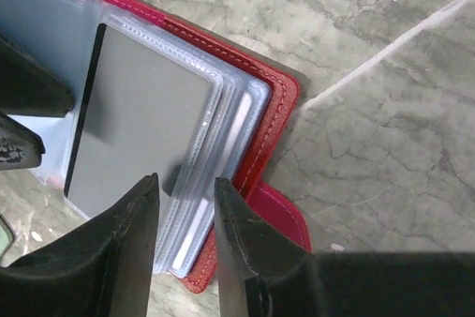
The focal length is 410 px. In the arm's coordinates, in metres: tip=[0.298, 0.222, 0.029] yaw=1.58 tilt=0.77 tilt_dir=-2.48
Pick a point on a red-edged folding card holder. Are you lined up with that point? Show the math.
Red-edged folding card holder: at (271, 205)
Where the gripper would land, going straight down: (191, 180)
Error right in the image ≈ 0.028 m
Error up in the image ≈ -0.009 m
Image right, in the arm's axes = (cos(yaw), sin(yaw)) = (cos(1.58), sin(1.58)) = (-0.009, 1.000)
Image up, in the arm's axes = (-sin(yaw), cos(yaw)) = (-1.000, -0.009)
Move = error right × image right + error up × image up = 0.028 × (-0.009, 1.000) + (-0.009) × (-1.000, -0.009) = (0.009, 0.028) m
Goal = tip + move = (0.298, 0.222) + (0.009, 0.028) = (0.307, 0.250) m
Distance to move = √(0.009² + 0.028²) = 0.029 m
Lined up (within 0.02 m)? 0.029 ≥ 0.02, so no
